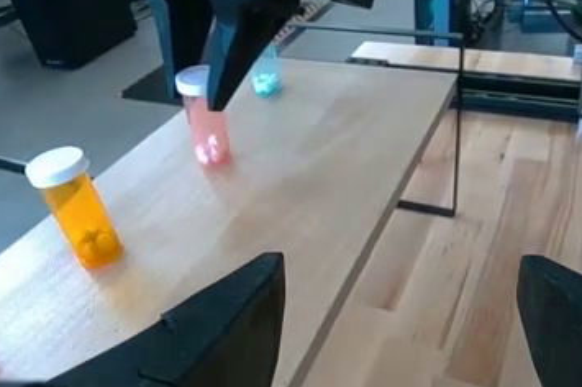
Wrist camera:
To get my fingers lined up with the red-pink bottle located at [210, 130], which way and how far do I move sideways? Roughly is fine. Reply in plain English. Approximately 11cm left.
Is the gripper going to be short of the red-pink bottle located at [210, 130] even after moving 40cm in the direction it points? No.
